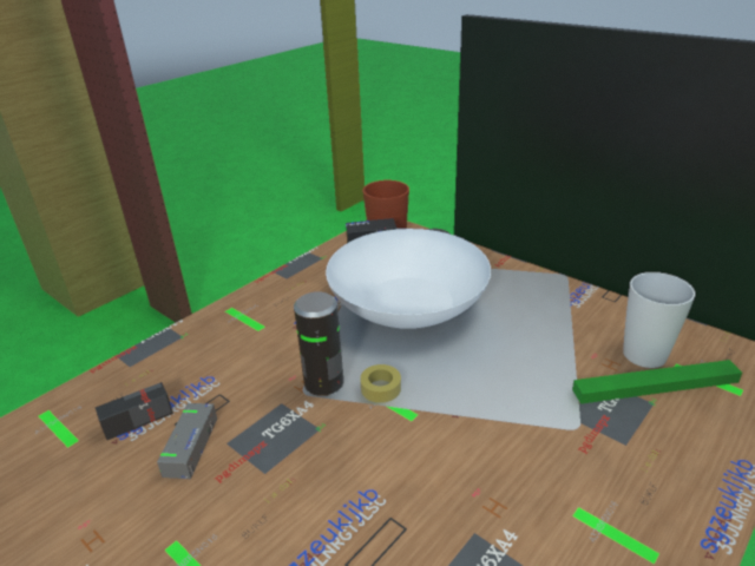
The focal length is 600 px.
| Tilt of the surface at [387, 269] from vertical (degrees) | 52 |
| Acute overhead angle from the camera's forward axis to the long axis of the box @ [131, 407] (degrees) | 60 |
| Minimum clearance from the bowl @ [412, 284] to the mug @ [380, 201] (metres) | 0.082 |
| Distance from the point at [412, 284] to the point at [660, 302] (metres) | 0.372 |
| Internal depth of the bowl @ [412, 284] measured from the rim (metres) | 0.064 |
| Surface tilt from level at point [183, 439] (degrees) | 0 |
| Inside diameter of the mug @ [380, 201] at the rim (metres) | 0.080 |
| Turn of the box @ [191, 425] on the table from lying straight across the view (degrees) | 84 |
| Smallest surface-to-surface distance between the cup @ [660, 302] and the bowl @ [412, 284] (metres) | 0.190 |
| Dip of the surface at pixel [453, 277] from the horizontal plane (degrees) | 39 |
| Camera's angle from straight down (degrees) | 57 |
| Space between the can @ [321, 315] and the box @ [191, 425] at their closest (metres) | 0.116 |
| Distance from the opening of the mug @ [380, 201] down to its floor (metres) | 0.085 |
